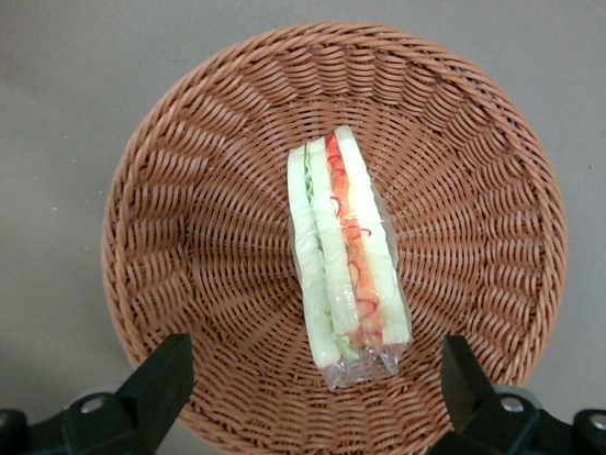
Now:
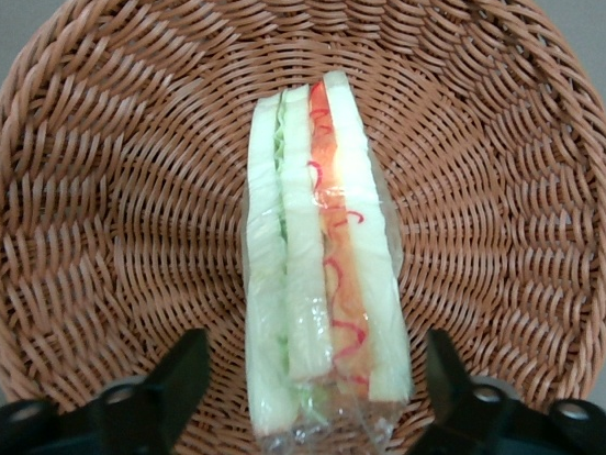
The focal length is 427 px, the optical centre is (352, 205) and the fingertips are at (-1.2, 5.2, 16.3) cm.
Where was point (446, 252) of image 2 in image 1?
[436, 248]
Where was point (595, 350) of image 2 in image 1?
[548, 310]
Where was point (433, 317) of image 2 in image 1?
[431, 297]
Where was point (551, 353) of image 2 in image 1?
[519, 316]
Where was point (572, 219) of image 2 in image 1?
[525, 216]
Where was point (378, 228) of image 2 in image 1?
[381, 238]
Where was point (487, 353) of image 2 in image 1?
[475, 322]
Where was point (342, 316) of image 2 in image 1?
[362, 295]
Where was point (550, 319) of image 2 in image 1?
[517, 291]
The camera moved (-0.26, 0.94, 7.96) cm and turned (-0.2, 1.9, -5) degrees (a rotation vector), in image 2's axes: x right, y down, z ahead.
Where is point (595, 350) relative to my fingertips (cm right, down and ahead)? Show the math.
Match in image 1: (548, 310)
Lens distortion: small
With the camera's turn undone = (548, 310) rotated by (0.2, -1.9, 5) degrees = (521, 323)
Disparity in x = 521 − 595 = -74 px
Pixels from centre = 521 − 352 = 169 px
Depth = (focal length × move right − pixels from centre × move ahead) ÷ disparity = (427 × (-0.26) − 169 × 7.96) ÷ (-74) = (-111.02 − 1345.24) ÷ (-74) = -1456.26 ÷ (-74) = 19.7 cm
Right of the camera = (x − centre x) × depth ÷ focal length = (595 − 352) × 19.7 ÷ 427 = 11.2 cm
Down from the camera = (y − centre y) × depth ÷ focal length = (350 − 205) × 19.7 ÷ 427 = 6.7 cm
From the fingertips = (right, down, depth) − fingertips = (11.2, 6.7, 19.7) − (-1.2, 5.2, 16.3) = (12.4, 1.5, 3.4) cm
Between the fingers? no
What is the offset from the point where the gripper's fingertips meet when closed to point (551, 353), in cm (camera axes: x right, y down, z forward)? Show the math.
Match in image 1: (519, 316)
Lens distortion: small
With the camera's turn undone = (519, 316) rotated by (0.2, -1.9, 5) degrees = (493, 326)
Disparity in x = 493 − 551 = -58 px
Pixels from centre = 493 − 352 = 141 px
Depth = (focal length × move right − pixels from centre × move ahead) ÷ disparity = (427 × (-0.26) − 141 × 7.96) ÷ (-58) = (-111.02 − 1122.36) ÷ (-58) = -1233.38 ÷ (-58) = 21.3 cm
Right of the camera = (x − centre x) × depth ÷ focal length = (551 − 352) × 21.3 ÷ 427 = 9.9 cm
Down from the camera = (y − centre y) × depth ÷ focal length = (353 − 205) × 21.3 ÷ 427 = 7.4 cm
From the fingertips = (right, down, depth) − fingertips = (9.9, 7.4, 21.3) − (-1.2, 5.2, 16.3) = (11.1, 2.2, 5.0) cm
Between the fingers? no
